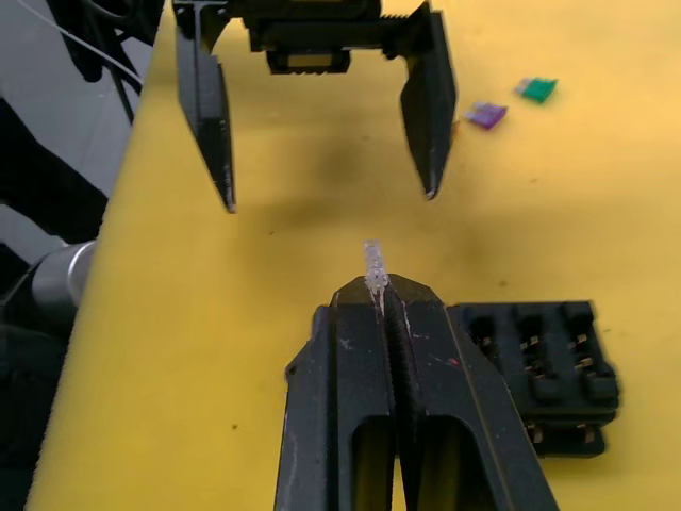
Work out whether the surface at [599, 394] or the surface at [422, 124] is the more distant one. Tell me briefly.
Farther: the surface at [422, 124]
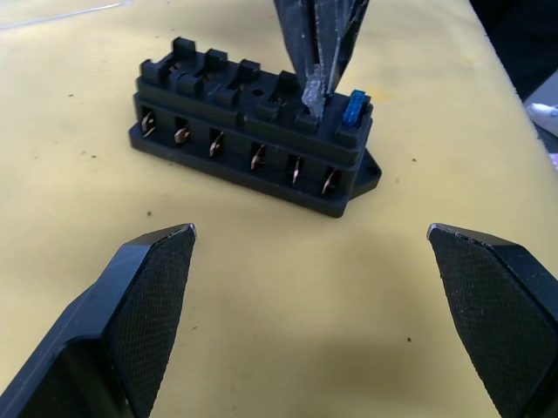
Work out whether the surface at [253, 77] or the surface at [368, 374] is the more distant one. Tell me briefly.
Farther: the surface at [253, 77]
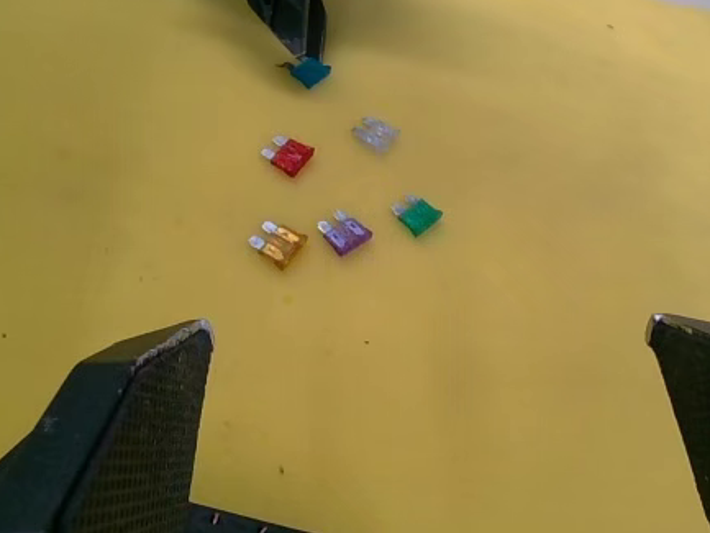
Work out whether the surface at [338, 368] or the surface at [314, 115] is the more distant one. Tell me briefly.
Farther: the surface at [314, 115]
